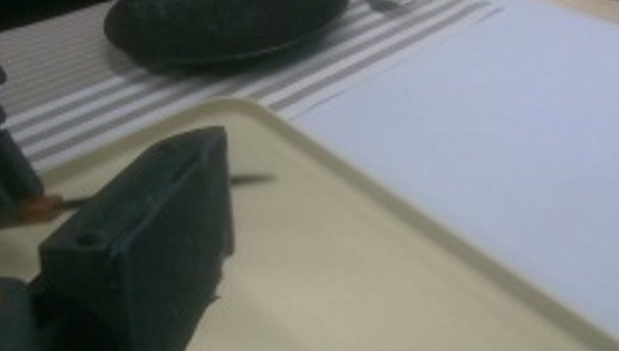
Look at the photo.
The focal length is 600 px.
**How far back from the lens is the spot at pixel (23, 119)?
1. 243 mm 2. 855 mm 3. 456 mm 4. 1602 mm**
3

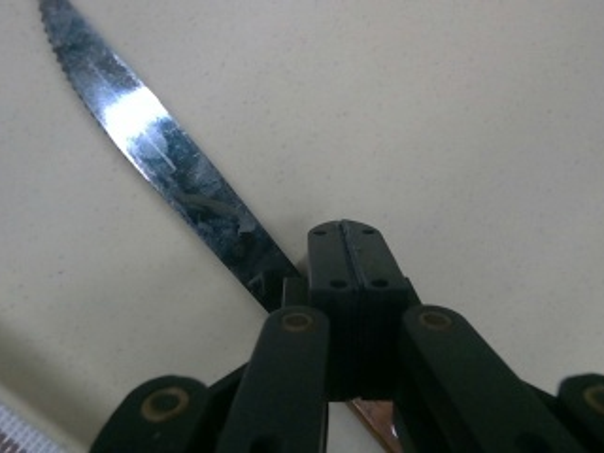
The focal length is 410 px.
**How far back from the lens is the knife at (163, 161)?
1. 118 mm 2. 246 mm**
1

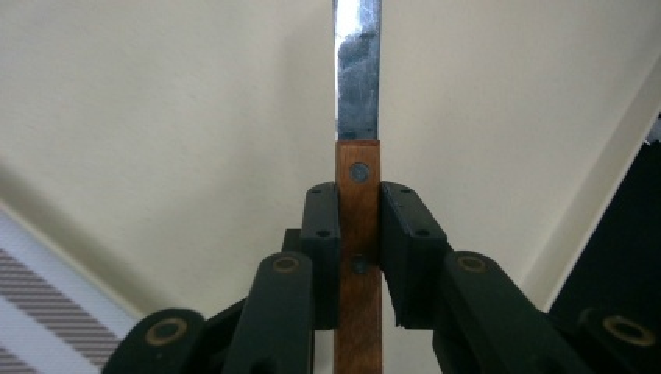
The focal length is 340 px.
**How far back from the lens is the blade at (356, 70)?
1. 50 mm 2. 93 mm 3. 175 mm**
2

